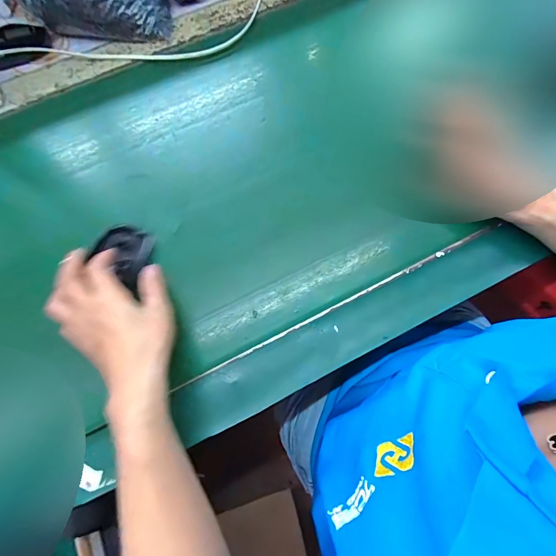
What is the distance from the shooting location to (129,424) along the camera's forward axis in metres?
0.278

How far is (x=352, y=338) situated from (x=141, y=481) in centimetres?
20.8

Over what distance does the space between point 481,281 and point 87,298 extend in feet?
1.271

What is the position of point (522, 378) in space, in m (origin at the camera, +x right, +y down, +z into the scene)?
(0.151, 0.061, 0.205)

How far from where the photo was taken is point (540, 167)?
0.809 m

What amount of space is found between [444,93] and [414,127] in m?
0.111

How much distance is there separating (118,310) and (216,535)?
20.1cm

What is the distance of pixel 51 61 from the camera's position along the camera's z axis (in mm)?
460

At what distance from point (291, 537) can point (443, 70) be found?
939 mm

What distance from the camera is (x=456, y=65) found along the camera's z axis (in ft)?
2.144

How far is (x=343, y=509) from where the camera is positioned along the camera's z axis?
205 millimetres

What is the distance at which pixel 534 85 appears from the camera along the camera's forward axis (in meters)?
0.672

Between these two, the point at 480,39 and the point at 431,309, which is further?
the point at 480,39

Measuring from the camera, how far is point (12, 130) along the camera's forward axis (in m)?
0.463

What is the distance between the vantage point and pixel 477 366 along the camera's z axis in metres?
0.228

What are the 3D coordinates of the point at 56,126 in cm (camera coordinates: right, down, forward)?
(-30.2, -21.0, 47.3)

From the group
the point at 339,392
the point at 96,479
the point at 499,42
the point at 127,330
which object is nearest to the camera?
the point at 127,330

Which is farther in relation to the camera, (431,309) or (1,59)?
(1,59)

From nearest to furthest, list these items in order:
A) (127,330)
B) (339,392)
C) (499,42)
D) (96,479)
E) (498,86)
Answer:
(127,330), (96,479), (339,392), (499,42), (498,86)

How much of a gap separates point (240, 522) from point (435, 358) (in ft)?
1.810

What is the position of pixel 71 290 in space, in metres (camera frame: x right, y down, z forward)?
(-0.192, 0.010, 0.336)

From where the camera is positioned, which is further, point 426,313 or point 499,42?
point 499,42

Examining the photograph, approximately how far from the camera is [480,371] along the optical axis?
22.1 centimetres
